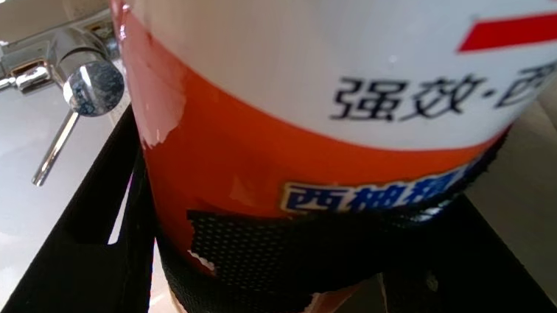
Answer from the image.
How far does the camera sit from the spot at pixel (93, 191) (cm)?
9.4cm.

How far does the camera sit from the spot at pixel (1, 50) (cm)?
36.2cm.

How far does the camera sit from the spot at pixel (233, 255) (cm)?
8.4cm.

How far does the camera sit from the spot at pixel (287, 236) (cm)?
7.8cm.

How far does the camera sit from the spot at pixel (82, 16) (cm)?
38.9cm.

How far does the camera sit from the spot at pixel (554, 118) (cm)?
37.8cm.

Please report the distance between the lens and the spot at pixel (272, 220). Use cm.
7.5cm.

How far is the spot at pixel (272, 220) away from the spot at pixel (93, 191) (cm)?
4.1cm.

